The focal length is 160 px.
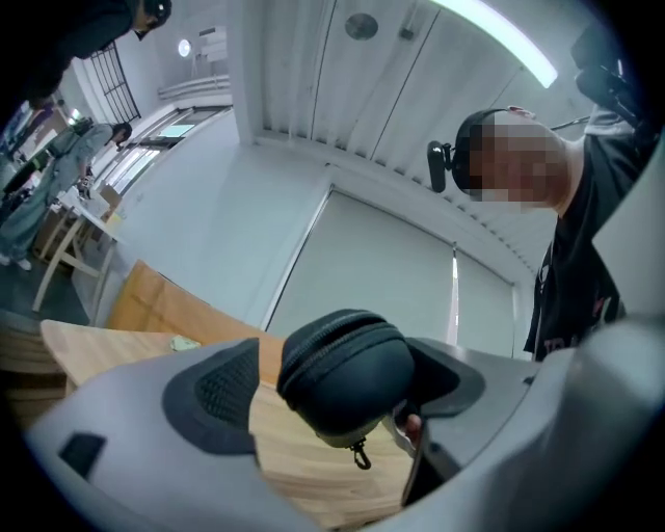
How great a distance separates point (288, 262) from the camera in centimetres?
109.9

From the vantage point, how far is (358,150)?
152.6cm

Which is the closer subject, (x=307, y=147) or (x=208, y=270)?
(x=208, y=270)

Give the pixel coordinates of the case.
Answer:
[343, 379]

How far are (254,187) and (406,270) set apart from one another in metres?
1.652

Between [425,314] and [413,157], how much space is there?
5.419 ft

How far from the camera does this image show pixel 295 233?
1.159 metres

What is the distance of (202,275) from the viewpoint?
0.886 m

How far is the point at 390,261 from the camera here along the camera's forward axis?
1.462 m

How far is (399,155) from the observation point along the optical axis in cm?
143.8

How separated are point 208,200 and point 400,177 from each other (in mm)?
2006

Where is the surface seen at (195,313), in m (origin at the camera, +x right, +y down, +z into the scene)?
(-0.841, 0.299, 0.748)

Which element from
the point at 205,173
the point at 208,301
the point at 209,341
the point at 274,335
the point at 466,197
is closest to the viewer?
the point at 209,341

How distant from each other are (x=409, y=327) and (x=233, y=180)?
6.976 feet

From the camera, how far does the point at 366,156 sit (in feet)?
5.155

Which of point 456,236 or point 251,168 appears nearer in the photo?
point 251,168

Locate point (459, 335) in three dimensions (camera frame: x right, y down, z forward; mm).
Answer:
(1351, 757, 1317)

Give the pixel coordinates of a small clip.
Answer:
(361, 454)

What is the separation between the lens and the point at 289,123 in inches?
52.29
